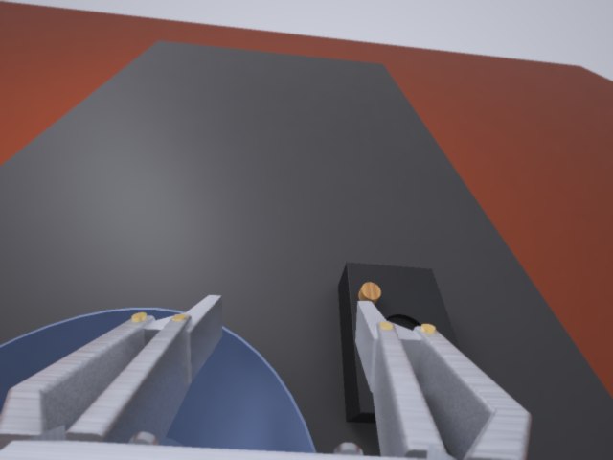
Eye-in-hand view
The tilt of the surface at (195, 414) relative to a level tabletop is 41 deg.
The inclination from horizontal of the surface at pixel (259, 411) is 51 deg.
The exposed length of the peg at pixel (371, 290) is 1 centimeter.
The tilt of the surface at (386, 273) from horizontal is 0 deg.
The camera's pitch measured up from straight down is 42 deg.
